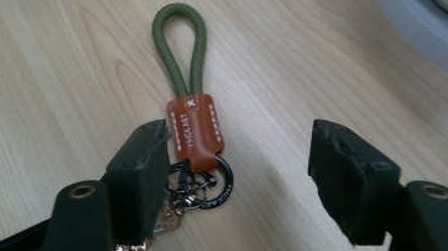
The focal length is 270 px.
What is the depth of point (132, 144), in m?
0.080
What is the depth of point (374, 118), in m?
0.149
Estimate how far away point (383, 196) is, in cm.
6.9
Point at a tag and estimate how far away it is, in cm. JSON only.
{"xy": [197, 134], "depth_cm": 13.6}
